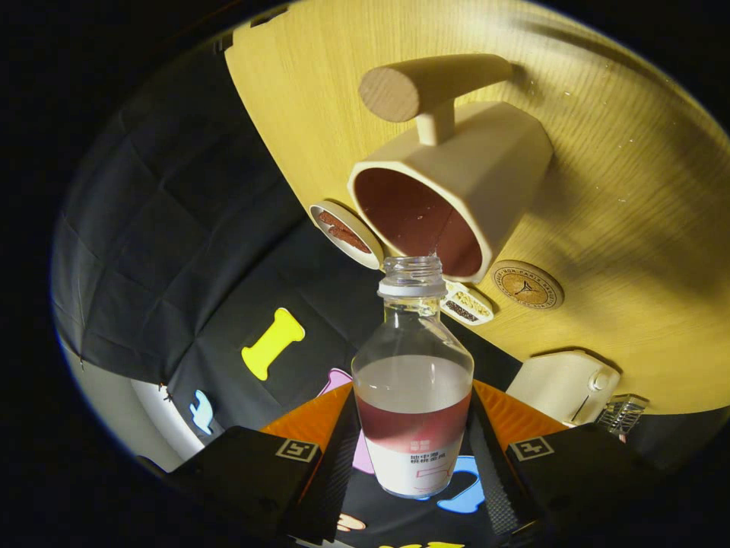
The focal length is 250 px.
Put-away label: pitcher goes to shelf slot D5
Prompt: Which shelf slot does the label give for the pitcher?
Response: Slot D5

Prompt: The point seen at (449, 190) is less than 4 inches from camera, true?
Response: yes

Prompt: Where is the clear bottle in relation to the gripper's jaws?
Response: The bottle is between the gripper's two jaws.

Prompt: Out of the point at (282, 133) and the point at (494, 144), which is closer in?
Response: point at (494, 144)

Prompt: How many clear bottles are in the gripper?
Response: There is one clear bottle in the gripper.

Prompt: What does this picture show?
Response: A gripper holds a clear bottle with a pink and white label in front of a tipped cream pitcher, with a wooden table and a dark cloth with colourful shapes around them.

